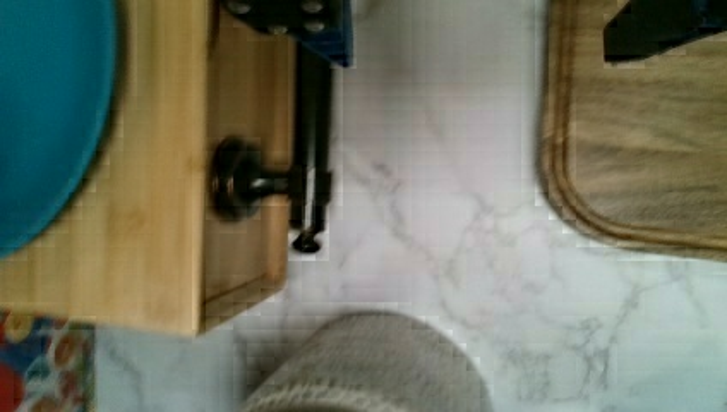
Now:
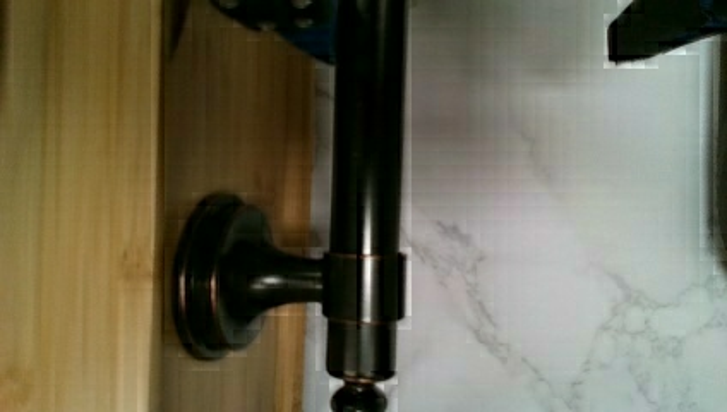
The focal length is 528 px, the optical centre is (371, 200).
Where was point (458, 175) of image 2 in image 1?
[385, 132]
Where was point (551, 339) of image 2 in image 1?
[437, 234]
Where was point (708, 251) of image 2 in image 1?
[533, 183]
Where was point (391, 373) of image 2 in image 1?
[322, 229]
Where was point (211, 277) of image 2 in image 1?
[229, 175]
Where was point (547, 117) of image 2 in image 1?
[440, 96]
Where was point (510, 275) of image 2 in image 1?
[414, 195]
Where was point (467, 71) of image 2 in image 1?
[392, 64]
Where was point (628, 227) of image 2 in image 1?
[486, 166]
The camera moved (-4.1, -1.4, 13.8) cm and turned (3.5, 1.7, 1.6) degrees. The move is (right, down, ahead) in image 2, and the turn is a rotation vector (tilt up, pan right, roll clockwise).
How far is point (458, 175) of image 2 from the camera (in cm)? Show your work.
Same point in image 1: (385, 132)
Lens distortion: small
With the camera's turn undone = (385, 132) rotated by (-3.5, -1.7, -1.6) degrees = (368, 164)
Disparity in x = 368 - 458 = -90 px
Pixels from centre = 368 - 371 = -3 px
Depth = (focal length · move right - pixels from centre · move ahead) / disparity = (528 · (-4.1) - (-3) · 13.8) / (-90) = (-2164.8 - (-41.4)) / (-90) = -2123.4 / (-90) = 23.6 cm
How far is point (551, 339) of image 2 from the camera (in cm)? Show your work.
Same point in image 1: (437, 234)
Lens distortion: small
With the camera's turn undone = (437, 234) rotated by (-3.5, -1.7, -1.6) degrees = (423, 265)
Disparity in x = 423 - 551 = -128 px
Pixels from centre = 423 - 371 = 52 px
Depth = (focal length · move right - pixels from centre · move ahead) / disparity = (528 · (-4.1) - 52 · 13.8) / (-128) = (-2164.8 - 717.6) / (-128) = -2882.4 / (-128) = 22.5 cm
